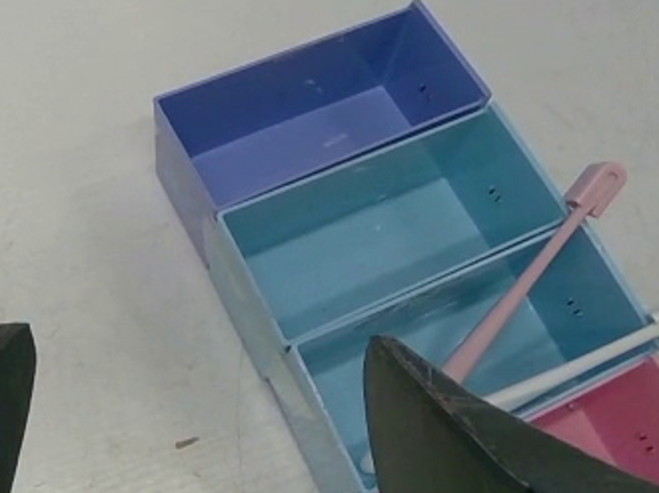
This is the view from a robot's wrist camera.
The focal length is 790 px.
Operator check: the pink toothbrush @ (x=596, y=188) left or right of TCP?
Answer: Right
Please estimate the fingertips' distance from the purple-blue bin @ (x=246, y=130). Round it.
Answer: About 0.34 meters
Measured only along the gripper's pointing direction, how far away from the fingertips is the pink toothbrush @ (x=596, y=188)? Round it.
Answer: About 0.19 meters
